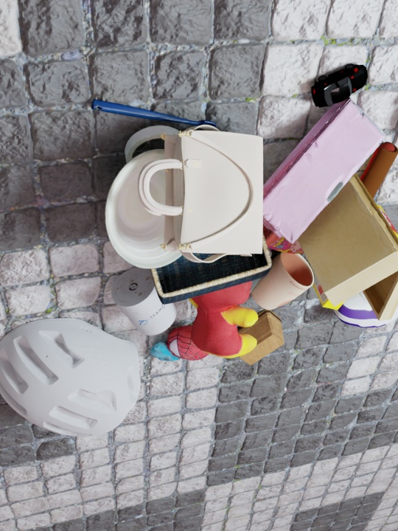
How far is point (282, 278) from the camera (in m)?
1.244
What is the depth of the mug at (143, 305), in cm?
119.9
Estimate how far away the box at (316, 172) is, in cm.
105.0
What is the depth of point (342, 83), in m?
1.002
